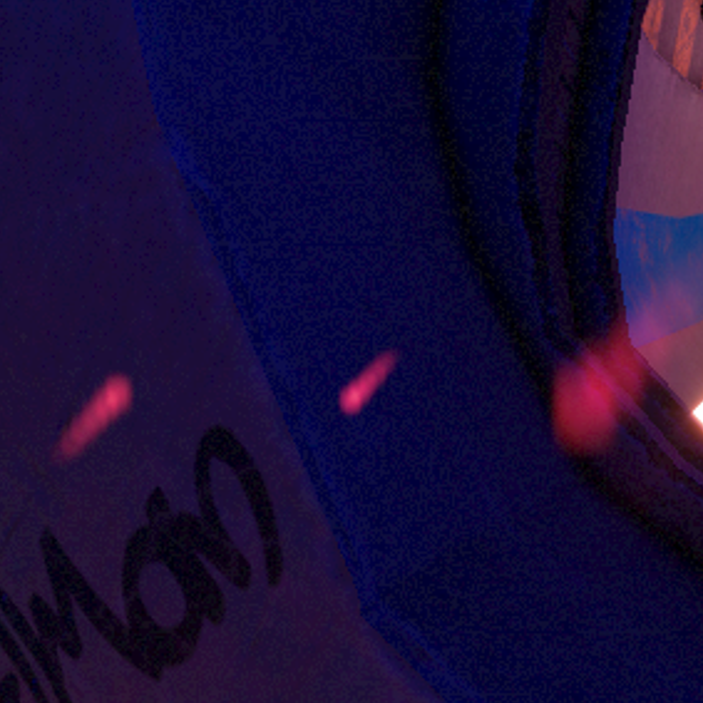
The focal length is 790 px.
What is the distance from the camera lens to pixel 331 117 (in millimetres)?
2994

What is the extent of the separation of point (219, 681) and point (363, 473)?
0.62 meters

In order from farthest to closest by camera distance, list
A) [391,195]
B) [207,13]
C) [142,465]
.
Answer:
[391,195] → [207,13] → [142,465]

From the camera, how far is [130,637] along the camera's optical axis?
2.01m

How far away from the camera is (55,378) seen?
214 cm

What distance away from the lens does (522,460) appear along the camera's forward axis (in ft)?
10.5

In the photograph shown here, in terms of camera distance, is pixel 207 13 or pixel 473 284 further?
pixel 473 284

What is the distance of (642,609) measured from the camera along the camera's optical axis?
9.08 ft

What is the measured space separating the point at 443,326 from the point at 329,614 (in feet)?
5.30

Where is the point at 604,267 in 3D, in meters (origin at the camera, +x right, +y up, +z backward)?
(1.79, 0.59, -6.09)

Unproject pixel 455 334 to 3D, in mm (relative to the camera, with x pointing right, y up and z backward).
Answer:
(395, 59, -3261)

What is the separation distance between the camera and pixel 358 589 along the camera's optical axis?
1.73 meters

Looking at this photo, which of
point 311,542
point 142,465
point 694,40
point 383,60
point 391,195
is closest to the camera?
point 311,542

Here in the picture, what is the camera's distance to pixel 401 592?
1.85 meters

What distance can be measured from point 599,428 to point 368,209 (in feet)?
5.67

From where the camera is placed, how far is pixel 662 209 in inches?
436

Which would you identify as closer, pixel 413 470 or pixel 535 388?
pixel 413 470

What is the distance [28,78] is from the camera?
7.21 feet

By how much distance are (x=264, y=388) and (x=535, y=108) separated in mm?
2897

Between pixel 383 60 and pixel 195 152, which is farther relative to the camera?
pixel 383 60

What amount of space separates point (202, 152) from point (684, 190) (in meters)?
11.2

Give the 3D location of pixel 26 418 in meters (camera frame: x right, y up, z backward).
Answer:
(-0.94, -0.20, -2.19)

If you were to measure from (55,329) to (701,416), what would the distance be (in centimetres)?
1114
